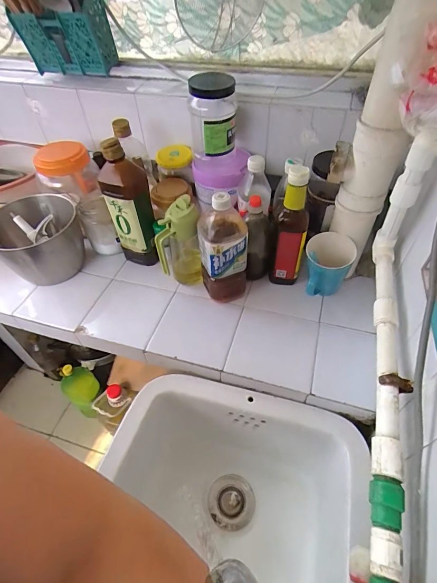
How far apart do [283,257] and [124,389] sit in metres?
0.627

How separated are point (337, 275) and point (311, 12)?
48.2 centimetres

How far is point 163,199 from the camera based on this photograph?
2.219 feet

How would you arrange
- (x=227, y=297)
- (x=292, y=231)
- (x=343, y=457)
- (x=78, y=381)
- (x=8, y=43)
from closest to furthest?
(x=343, y=457) → (x=292, y=231) → (x=227, y=297) → (x=8, y=43) → (x=78, y=381)

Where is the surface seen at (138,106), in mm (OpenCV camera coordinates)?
(-172, -398, 695)

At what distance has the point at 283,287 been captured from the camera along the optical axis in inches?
27.17

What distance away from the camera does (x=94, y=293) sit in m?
0.731

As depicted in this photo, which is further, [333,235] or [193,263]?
[193,263]

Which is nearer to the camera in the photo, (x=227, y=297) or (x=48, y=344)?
(x=227, y=297)

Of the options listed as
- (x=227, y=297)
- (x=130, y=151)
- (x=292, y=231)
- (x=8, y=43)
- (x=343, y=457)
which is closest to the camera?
(x=343, y=457)

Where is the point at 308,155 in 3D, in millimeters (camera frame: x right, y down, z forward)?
(188, -285, 677)

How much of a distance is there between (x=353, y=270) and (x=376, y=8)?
0.479 meters

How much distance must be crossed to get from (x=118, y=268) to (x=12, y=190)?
34.4 centimetres

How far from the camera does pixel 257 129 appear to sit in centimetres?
67.2

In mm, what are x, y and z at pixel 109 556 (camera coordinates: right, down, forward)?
(-76, 185, 225)

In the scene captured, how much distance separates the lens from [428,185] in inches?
19.22

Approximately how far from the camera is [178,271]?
0.734 metres

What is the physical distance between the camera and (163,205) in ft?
2.278

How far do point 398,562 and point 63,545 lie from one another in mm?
304

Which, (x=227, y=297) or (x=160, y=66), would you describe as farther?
(x=160, y=66)

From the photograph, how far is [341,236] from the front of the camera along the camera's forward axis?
602 mm

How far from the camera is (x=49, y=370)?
1.251 meters

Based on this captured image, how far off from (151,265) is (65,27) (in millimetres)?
498
